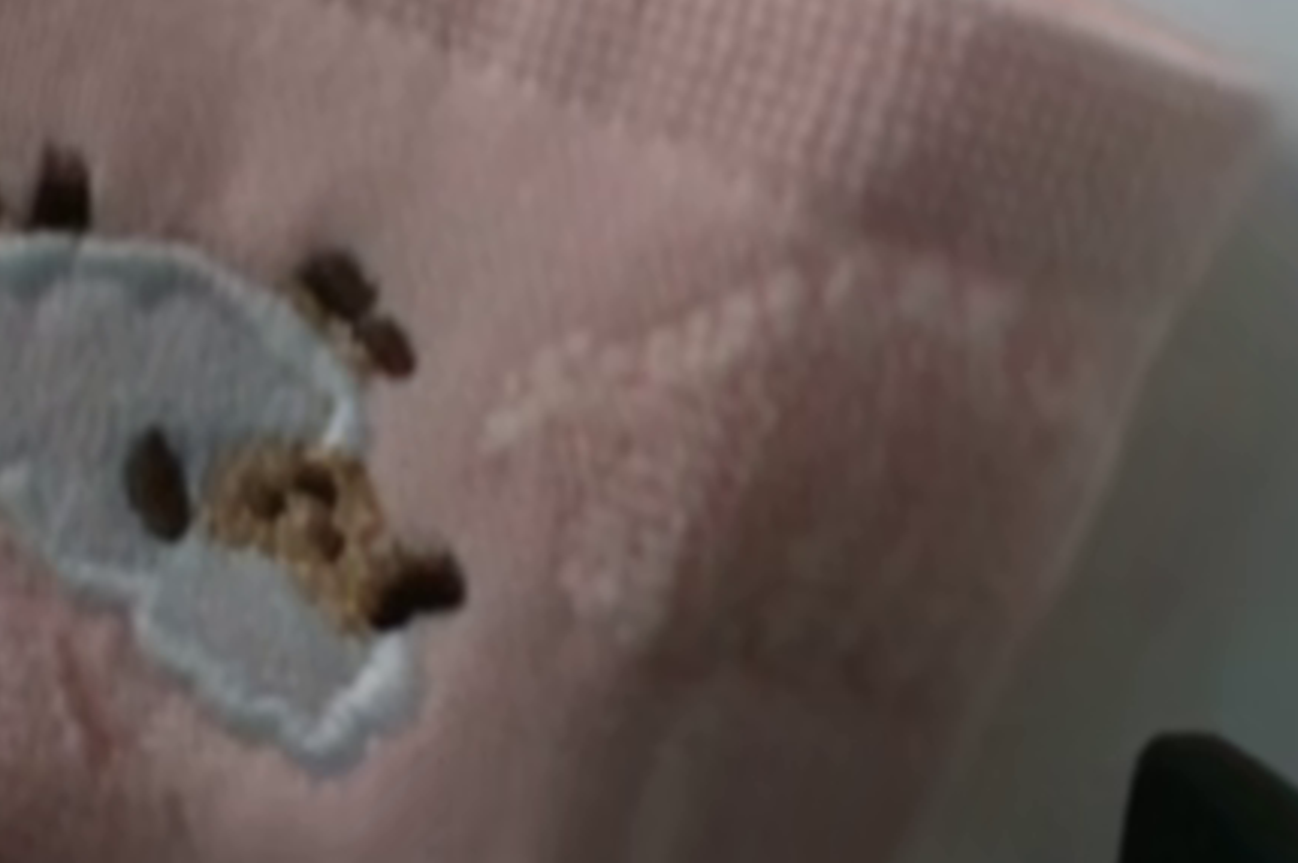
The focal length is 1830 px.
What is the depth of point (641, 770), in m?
0.125
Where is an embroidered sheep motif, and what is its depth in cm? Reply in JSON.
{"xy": [179, 484], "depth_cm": 12.4}
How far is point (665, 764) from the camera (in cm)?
12.6
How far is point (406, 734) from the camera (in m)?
0.124
